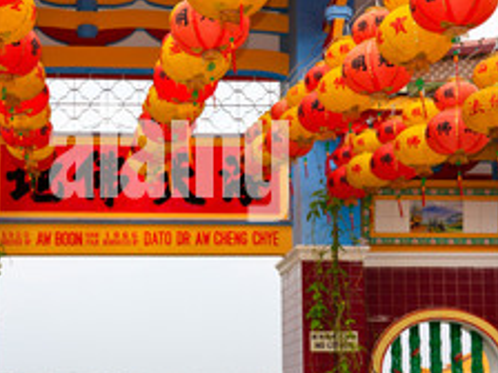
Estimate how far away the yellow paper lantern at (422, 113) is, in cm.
753.3
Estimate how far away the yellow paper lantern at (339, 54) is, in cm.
655.5
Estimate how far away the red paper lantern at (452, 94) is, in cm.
691.4
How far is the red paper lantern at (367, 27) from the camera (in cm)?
621.1
